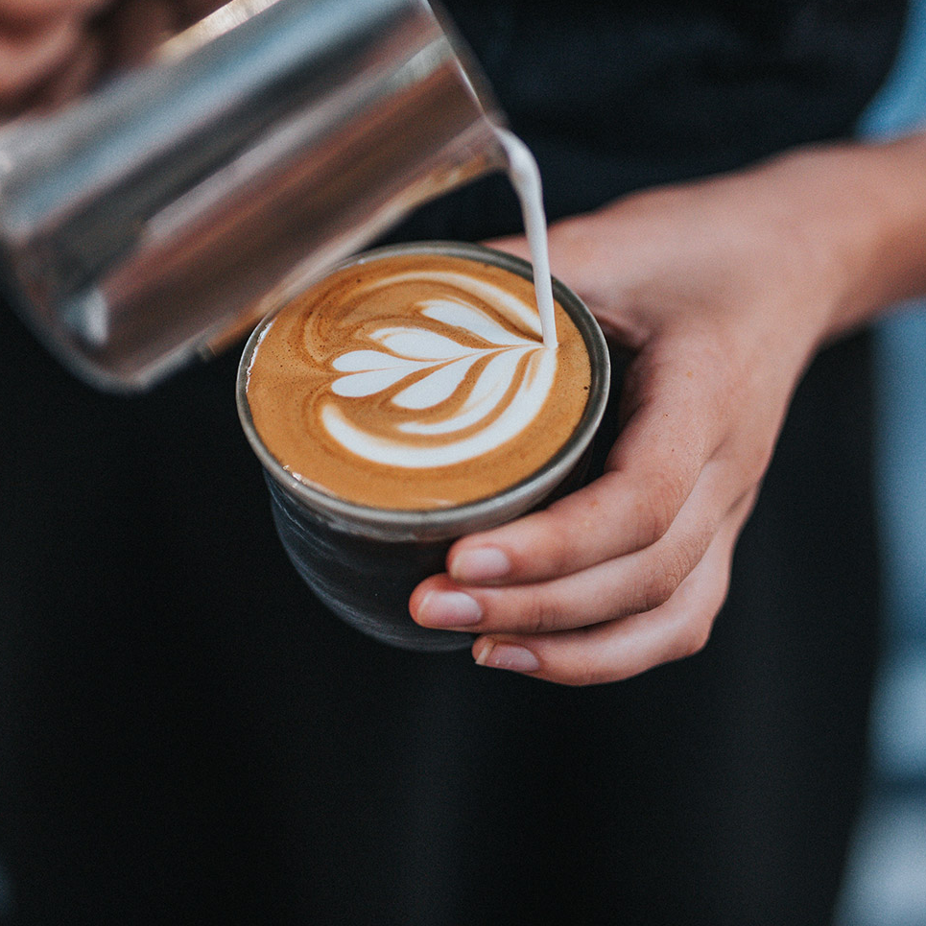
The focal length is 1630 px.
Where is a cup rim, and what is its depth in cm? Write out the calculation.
Pixel: (457, 512)
Edges: (291, 492), (605, 350)
Span in the image = √((605 - 291)² + (492 - 350)²) = 345 px
Actual span ≈ 7.2 cm
Distance from the camera = focal length · actual span / span in the image = 1630 · 7.2 / 345 = 34.0 cm
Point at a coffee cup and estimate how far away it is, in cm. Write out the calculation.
Pixel: (437, 439)
Edges: (302, 574), (531, 266)
Span in the image = √((531 - 302)² + (574 - 266)²) = 384 px
Actual span ≈ 8.6 cm
Distance from the camera = focal length · actual span / span in the image = 1630 · 8.6 / 384 = 36.5 cm
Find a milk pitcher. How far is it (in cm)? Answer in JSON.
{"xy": [218, 131], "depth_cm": 29.6}
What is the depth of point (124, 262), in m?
0.300
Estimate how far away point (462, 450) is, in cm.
35.6
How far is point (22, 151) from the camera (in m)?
0.290
